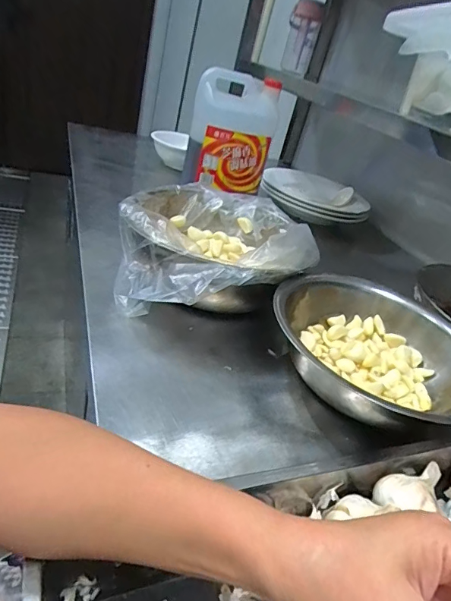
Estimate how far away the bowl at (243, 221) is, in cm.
65.7
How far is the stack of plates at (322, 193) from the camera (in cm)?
117.0
